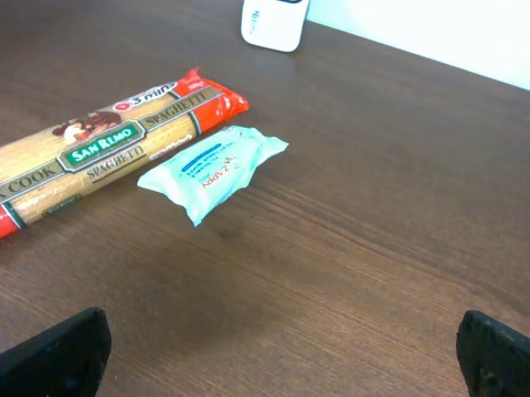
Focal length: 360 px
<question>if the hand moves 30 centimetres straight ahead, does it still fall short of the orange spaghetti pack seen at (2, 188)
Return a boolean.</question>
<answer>false</answer>
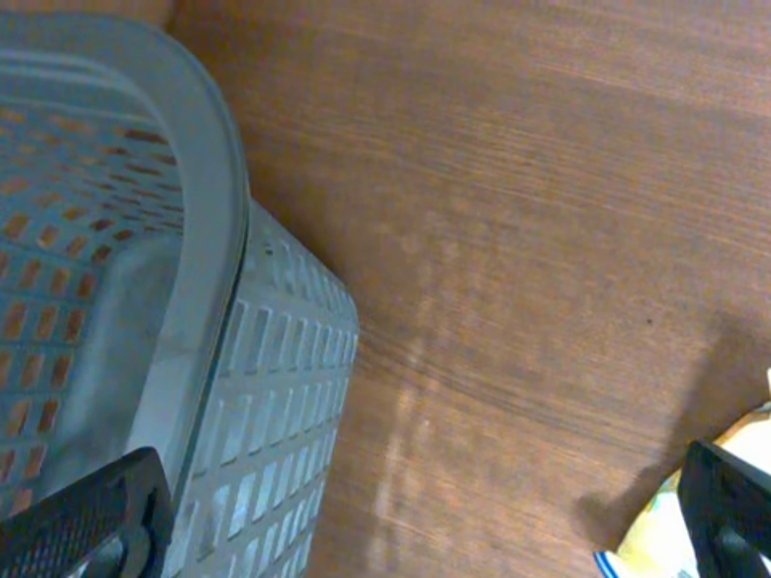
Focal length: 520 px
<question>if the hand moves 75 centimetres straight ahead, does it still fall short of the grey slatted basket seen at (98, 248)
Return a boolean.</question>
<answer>false</answer>
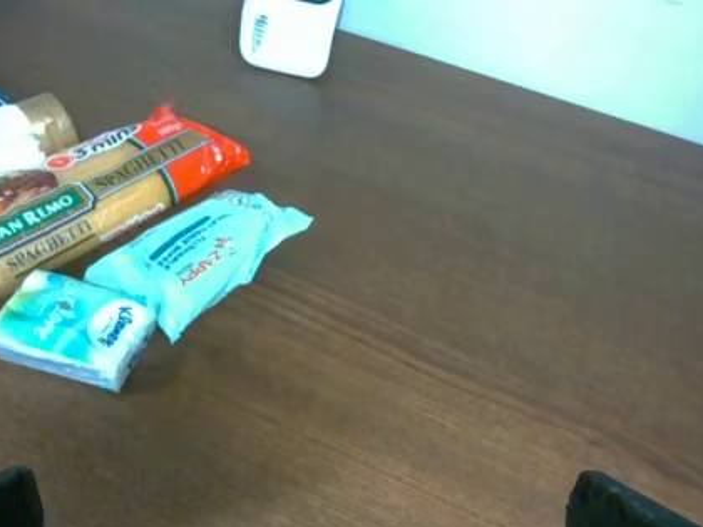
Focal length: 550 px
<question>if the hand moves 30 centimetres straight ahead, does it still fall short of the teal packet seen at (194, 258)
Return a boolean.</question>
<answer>false</answer>
